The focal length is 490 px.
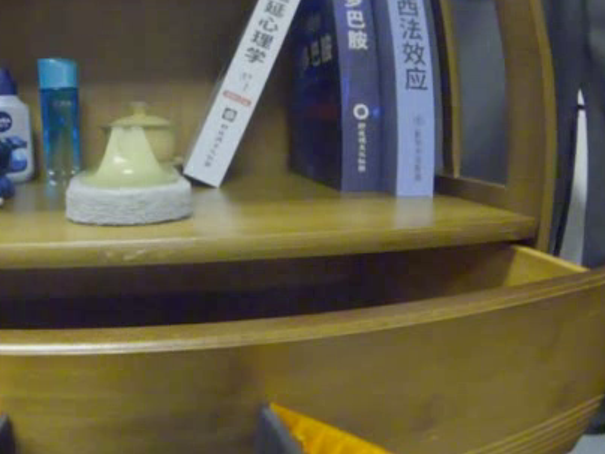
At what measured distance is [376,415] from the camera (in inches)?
6.55

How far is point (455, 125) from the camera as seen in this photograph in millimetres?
381

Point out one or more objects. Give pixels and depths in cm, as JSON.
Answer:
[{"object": "pulled-out wooden drawer", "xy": [122, 387], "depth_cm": 13.1}]

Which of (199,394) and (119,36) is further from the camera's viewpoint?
(119,36)

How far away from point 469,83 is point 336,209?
1.839ft

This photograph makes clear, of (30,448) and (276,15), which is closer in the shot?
(30,448)

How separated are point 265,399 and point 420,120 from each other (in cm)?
29.2

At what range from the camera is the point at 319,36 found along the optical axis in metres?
0.407

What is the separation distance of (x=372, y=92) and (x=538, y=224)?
177mm

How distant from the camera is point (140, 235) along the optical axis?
229 mm

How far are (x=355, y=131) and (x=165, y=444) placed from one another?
1.034 feet

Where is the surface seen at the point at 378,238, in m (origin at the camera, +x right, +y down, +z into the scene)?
(0.041, 0.007, 0.262)

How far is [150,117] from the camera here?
0.450 m

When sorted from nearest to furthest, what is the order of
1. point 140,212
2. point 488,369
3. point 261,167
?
point 488,369, point 140,212, point 261,167

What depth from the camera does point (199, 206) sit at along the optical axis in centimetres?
31.5

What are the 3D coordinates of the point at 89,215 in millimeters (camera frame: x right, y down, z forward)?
(-113, -8, 244)

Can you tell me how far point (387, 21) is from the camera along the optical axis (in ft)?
1.160

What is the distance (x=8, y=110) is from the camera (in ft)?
1.322
